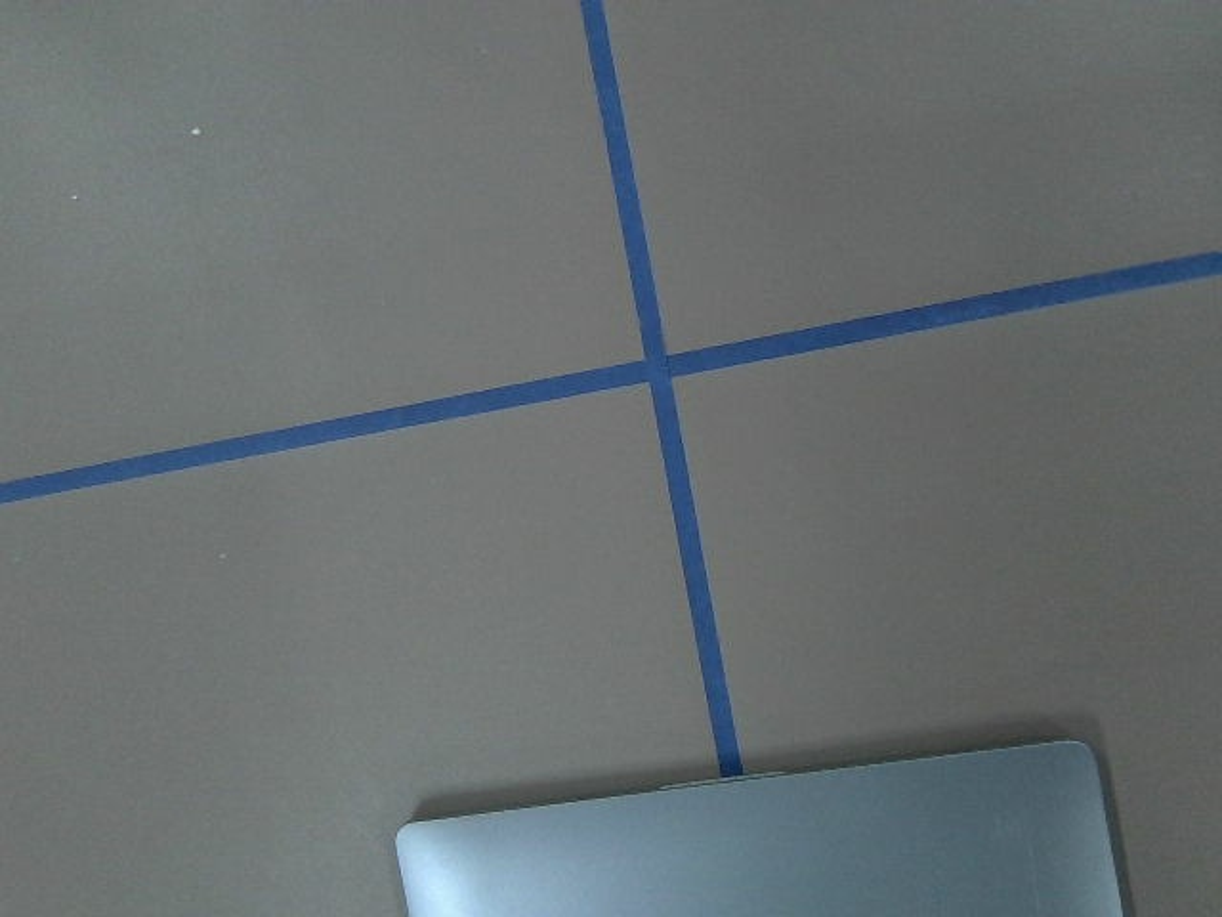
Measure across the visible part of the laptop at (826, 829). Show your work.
Real span: about 31.6 cm
Endpoints: (401, 829), (1108, 829)
Span in pixels = 1108 - 401 = 707 px
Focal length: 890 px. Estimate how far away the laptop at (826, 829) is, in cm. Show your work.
Depth = focal length * real span / span in pixels = 890 * 31.6 / 707 = 39.8 cm
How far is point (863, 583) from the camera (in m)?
0.391
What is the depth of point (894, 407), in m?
0.386
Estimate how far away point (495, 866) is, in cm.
41.8
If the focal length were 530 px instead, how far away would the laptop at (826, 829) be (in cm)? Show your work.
Depth = focal length * real span / span in pixels = 530 * 31.6 / 707 = 23.7 cm
